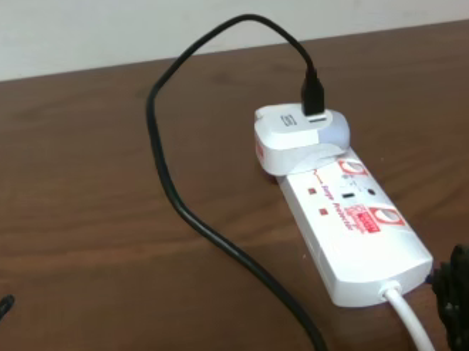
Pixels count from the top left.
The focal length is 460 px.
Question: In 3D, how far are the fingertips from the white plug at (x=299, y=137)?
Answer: 0.257 m in a straight line.

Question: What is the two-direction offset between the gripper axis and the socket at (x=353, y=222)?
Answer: Shift 0.098 m right and 0.108 m down.

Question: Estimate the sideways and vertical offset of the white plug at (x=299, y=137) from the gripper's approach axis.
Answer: It's 0.072 m right and 0.076 m down.

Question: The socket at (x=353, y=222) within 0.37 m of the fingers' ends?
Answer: Yes

